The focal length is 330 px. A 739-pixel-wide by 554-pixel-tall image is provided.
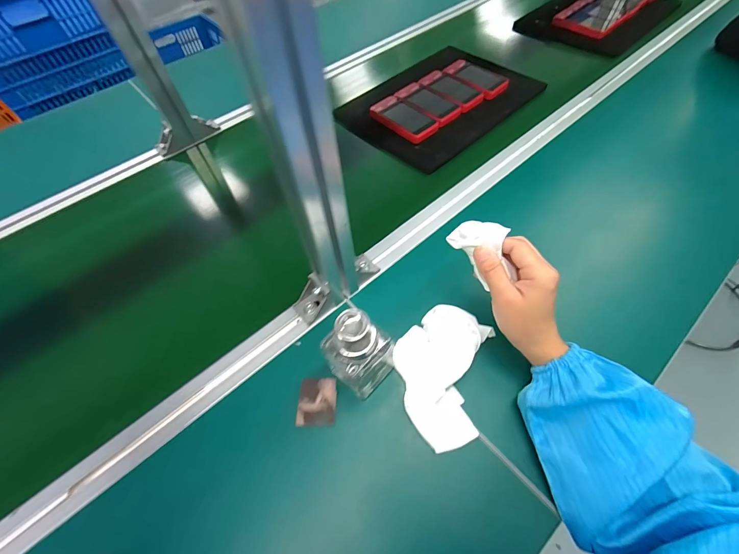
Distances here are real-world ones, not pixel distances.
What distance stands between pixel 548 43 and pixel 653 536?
88.3 cm

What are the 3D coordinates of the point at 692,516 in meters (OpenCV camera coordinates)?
(0.232, 0.173, 0.239)

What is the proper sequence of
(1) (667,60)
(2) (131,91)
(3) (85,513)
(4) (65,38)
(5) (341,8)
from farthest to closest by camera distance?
(5) (341,8) → (4) (65,38) → (2) (131,91) → (1) (667,60) → (3) (85,513)

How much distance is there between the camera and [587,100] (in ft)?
2.003

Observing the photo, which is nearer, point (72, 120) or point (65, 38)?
point (72, 120)

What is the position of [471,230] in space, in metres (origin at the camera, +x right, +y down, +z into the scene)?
(0.104, -0.047, 0.338)

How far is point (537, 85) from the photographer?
641mm

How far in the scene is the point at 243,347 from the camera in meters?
0.393

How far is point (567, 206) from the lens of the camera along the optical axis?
0.550 m

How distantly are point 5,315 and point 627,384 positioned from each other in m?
0.743

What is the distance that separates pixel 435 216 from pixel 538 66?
19.03 inches

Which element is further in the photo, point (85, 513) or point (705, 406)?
point (705, 406)

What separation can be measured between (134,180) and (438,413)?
613 millimetres

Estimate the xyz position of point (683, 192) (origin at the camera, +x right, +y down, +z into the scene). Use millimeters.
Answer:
(456, -123, 483)

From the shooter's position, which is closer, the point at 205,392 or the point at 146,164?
the point at 205,392

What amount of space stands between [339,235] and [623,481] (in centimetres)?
31.1

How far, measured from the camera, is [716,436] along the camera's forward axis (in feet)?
3.653

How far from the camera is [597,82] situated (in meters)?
0.640

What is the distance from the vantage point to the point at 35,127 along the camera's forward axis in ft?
2.252

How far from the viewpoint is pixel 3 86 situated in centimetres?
101.1

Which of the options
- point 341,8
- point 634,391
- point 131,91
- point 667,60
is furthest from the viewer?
point 341,8

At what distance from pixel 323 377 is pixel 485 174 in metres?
0.390

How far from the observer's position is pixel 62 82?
3.647 ft
